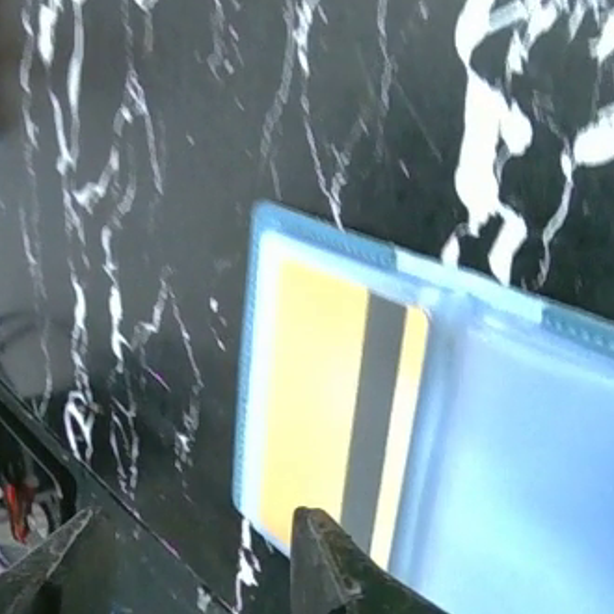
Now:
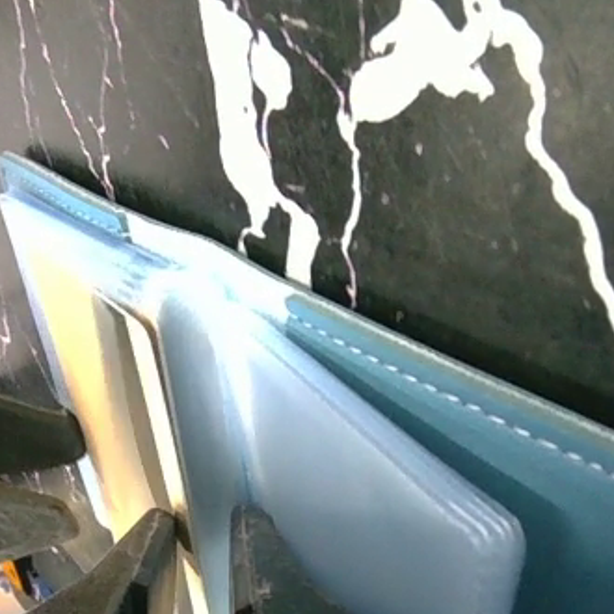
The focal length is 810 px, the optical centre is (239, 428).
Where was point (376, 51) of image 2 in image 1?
[600, 116]
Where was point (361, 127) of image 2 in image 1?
[579, 168]
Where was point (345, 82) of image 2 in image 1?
[572, 137]
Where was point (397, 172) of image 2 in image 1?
[599, 194]
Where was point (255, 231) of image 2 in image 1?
[472, 232]
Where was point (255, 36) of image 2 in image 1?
[509, 106]
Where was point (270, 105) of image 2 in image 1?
[510, 152]
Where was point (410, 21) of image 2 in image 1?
out of view
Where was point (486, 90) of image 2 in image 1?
out of view
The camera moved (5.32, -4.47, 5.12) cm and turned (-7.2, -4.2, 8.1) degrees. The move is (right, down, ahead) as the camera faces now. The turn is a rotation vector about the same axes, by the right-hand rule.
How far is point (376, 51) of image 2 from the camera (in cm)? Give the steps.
Match in image 1: (600, 116)
Lens distortion: small
Corrected for the turn = (600, 116) rotated by (7.2, 4.2, -8.1) degrees = (639, -80)
Disparity in x = 639 - 376 = 263 px
Pixels from centre = 639 - 239 = 400 px
Depth = (focal length × move right - pixels from centre × move ahead) / disparity = (810 × 5.32 - 400 × 5.12) / 263 = (4309.2 - 2048) / 263 = 2261.2 / 263 = 8.6 cm
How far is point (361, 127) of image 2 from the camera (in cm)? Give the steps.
Match in image 1: (579, 168)
Lens distortion: small
Corrected for the turn = (579, 168) rotated by (7.2, 4.2, -8.1) degrees = (621, -16)
Disparity in x = 621 - 361 = 260 px
Pixels from centre = 621 - 239 = 382 px
Depth = (focal length × move right - pixels from centre × move ahead) / disparity = (810 × 5.32 - 382 × 5.12) / 260 = (4309.2 - 1955.84) / 260 = 2353.36 / 260 = 9.1 cm
